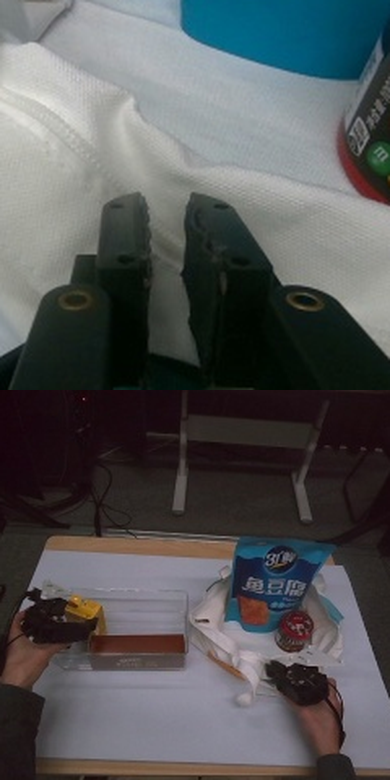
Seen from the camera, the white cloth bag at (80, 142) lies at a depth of 10.0 cm.
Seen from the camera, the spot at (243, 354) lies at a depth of 7.4 cm.
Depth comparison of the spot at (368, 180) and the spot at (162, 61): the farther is the spot at (162, 61).
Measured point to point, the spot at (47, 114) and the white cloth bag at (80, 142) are 1.1 cm apart.
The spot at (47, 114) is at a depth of 10.2 cm.
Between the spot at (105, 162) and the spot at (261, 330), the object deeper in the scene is the spot at (105, 162).
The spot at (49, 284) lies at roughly 8.9 cm from the camera.
